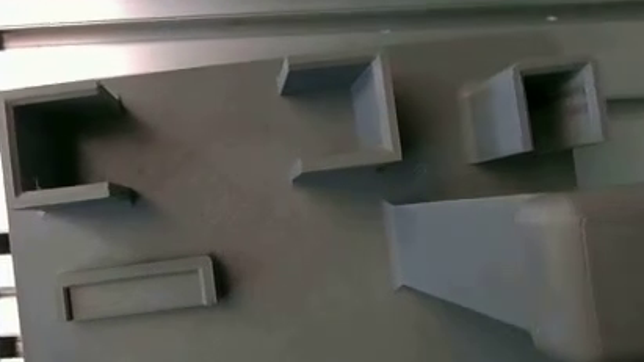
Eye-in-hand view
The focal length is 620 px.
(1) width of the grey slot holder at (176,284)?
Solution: 0.018 metres
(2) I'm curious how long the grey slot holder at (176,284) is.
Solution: 0.055 metres
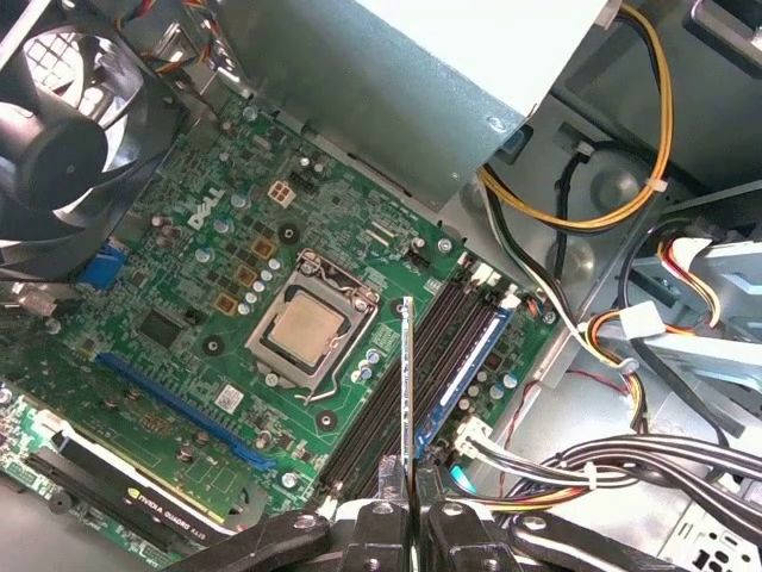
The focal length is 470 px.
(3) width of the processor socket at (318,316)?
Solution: 0.050 metres
